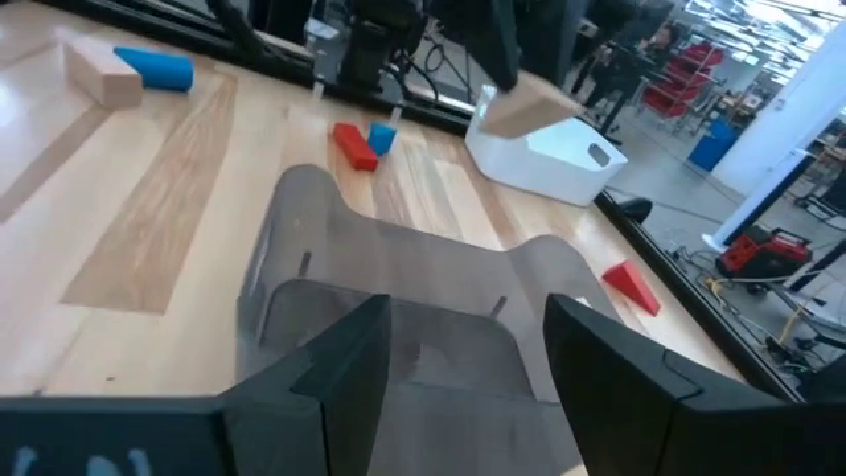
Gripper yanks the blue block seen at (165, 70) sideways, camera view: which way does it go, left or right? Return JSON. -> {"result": "right"}
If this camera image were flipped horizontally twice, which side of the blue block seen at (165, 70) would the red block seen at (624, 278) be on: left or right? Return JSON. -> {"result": "right"}
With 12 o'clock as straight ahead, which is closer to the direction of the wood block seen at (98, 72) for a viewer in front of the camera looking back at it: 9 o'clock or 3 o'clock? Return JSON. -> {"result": "3 o'clock"}
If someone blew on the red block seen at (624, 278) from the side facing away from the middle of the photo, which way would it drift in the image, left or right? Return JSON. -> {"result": "left"}
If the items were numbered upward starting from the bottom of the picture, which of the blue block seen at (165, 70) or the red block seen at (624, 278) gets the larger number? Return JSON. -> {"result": "the blue block"}
